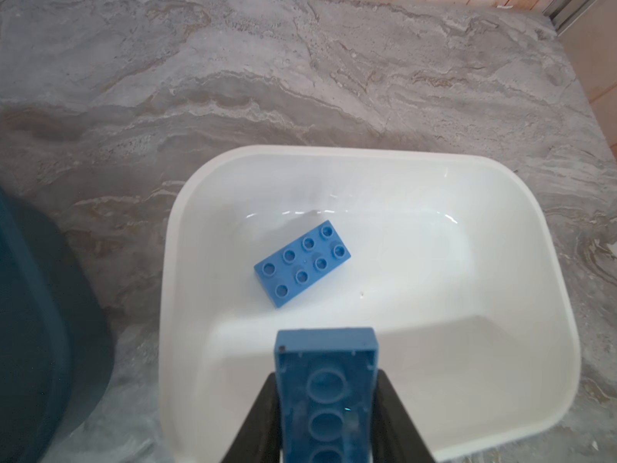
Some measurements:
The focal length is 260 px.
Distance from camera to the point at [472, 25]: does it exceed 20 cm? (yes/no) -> yes
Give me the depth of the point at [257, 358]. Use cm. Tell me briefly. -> The estimated depth of the point at [257, 358] from the camera is 17.8 cm.
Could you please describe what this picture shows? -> A gripper holds a blue toy brick over a white container with another blue brick inside, on a grey marbled surface with a dark blue-teal object at the left.
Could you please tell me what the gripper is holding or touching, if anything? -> The gripper is holding a blue toy brick.
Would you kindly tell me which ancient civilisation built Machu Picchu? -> Machu Picchu was built by the Inca civilisation.
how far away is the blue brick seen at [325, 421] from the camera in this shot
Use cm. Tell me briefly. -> In camera coordinates, the blue brick seen at [325, 421] has a depth of 7.7 cm.
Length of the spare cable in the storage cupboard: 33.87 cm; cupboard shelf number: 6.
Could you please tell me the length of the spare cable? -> 33.87 cm
